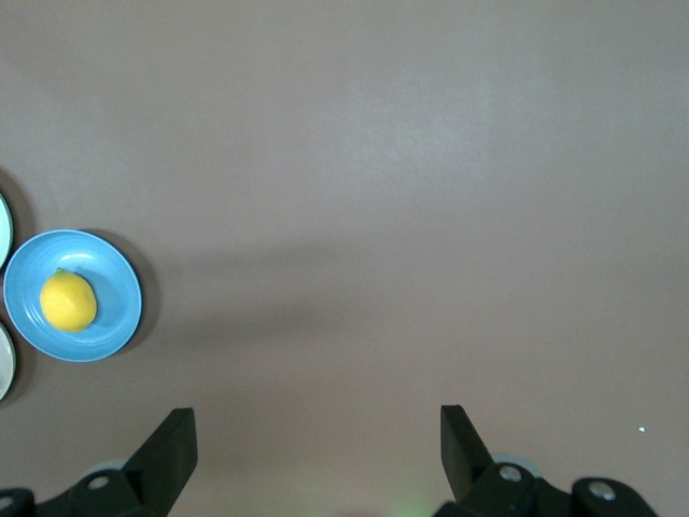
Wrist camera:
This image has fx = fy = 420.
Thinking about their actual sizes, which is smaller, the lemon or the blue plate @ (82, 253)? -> the lemon
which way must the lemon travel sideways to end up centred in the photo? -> right
